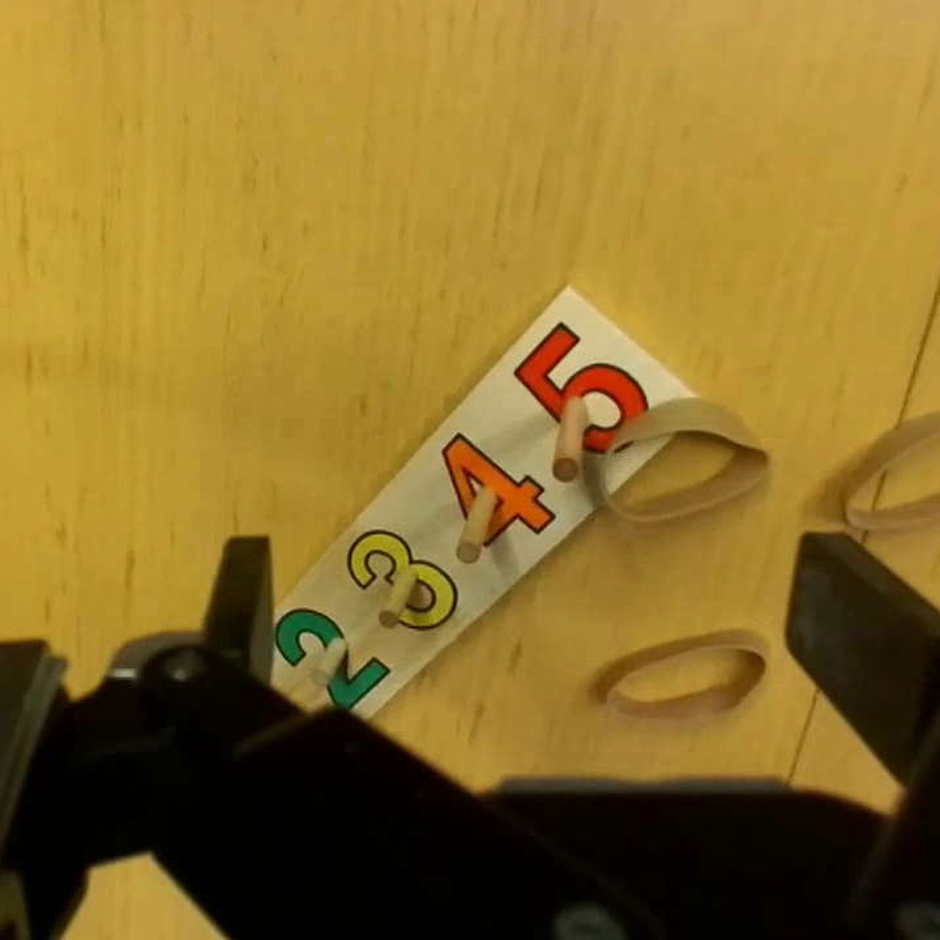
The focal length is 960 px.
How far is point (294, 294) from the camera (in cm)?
31.7
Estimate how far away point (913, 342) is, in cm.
26.8
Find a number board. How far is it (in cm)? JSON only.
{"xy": [572, 357], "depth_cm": 28.6}
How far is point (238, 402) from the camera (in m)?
0.337
